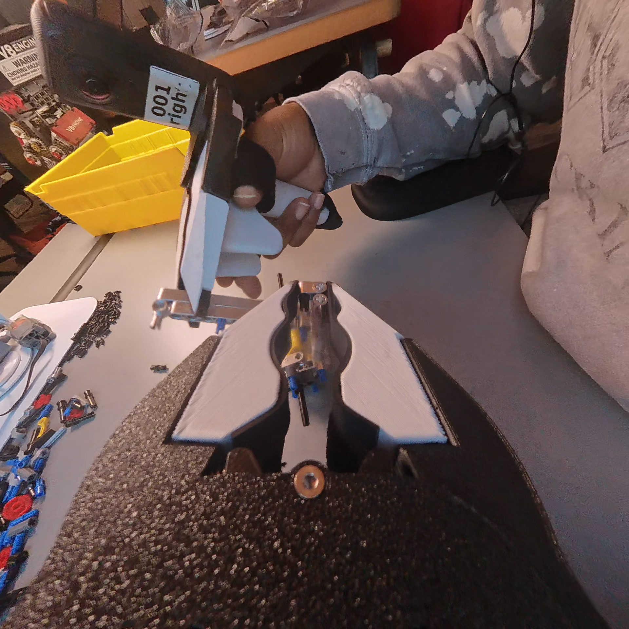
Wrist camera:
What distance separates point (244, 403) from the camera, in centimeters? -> Looks like 7.2 cm.
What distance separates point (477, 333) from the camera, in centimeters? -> Looks like 20.4 cm.
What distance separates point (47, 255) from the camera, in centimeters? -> Looks like 49.2 cm.
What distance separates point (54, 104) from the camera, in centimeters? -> Looks like 47.1 cm.
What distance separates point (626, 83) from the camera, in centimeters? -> Looks like 12.8 cm.
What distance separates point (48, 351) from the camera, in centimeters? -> Looks like 31.6 cm.
